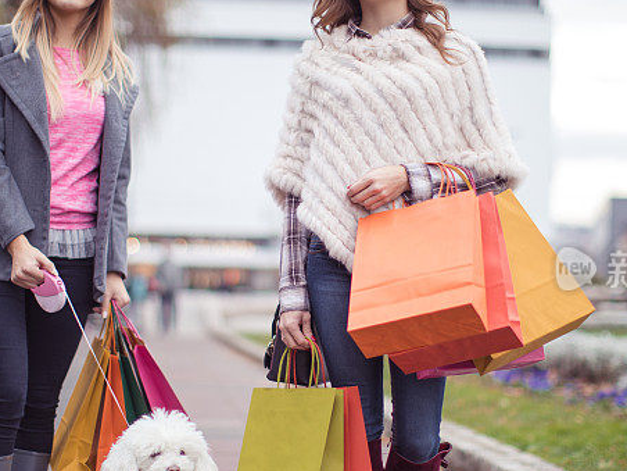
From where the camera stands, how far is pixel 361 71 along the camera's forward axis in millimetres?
2654

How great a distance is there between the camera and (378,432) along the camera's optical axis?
263 cm

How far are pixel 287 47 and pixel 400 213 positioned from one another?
262 ft

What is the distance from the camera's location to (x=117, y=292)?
2.95 metres

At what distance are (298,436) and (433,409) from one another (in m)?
0.45

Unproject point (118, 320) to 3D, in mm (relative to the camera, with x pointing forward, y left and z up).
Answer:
(2868, 600, -261)

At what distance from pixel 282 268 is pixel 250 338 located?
50.1 feet

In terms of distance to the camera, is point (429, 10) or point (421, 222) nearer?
point (421, 222)

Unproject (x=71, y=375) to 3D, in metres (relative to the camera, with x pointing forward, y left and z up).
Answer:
(10.48, 2.73, -1.58)

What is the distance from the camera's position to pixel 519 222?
246 centimetres

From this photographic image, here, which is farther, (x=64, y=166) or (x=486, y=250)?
(x=64, y=166)

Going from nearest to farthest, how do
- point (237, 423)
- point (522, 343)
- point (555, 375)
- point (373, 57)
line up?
point (522, 343) < point (373, 57) < point (237, 423) < point (555, 375)

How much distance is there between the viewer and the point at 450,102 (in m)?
2.64

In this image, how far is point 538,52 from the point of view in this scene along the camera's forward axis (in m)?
78.3

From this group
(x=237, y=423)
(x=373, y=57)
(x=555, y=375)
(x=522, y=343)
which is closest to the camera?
(x=522, y=343)

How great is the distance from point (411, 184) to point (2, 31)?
1401mm

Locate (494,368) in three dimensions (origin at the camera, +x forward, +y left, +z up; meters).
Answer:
(2.51, -0.49, -0.36)

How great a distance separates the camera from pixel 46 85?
114 inches

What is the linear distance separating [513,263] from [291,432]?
719 millimetres

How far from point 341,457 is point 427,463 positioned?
0.39m

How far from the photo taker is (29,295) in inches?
113

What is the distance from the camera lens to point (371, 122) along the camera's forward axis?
8.50 ft
